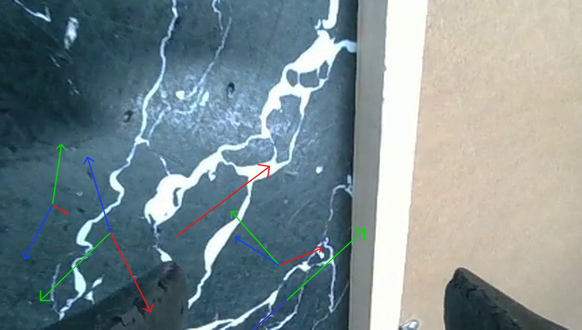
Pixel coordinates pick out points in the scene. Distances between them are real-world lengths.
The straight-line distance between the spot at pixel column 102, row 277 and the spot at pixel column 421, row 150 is 13 cm.
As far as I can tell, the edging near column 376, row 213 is 22 cm from the camera.
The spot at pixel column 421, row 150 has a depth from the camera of 22 cm.
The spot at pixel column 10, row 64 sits 17 cm from the camera.
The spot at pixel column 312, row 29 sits 20 cm from the camera.
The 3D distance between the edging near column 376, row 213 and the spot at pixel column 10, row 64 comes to 13 cm.
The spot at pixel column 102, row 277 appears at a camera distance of 21 cm.
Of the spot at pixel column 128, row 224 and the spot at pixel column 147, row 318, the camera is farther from the spot at pixel column 128, row 224.
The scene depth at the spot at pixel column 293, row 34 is 20 cm.
